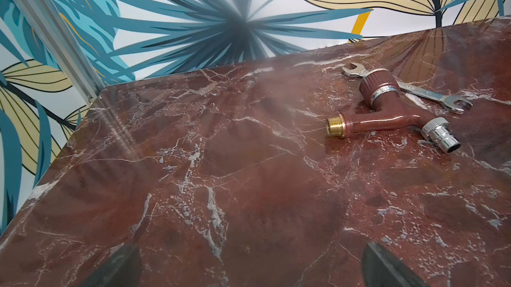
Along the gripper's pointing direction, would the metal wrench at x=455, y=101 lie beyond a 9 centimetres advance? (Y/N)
Y
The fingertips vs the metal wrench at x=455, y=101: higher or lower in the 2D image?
lower
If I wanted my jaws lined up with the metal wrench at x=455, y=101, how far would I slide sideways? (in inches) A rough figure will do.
right by 9 inches
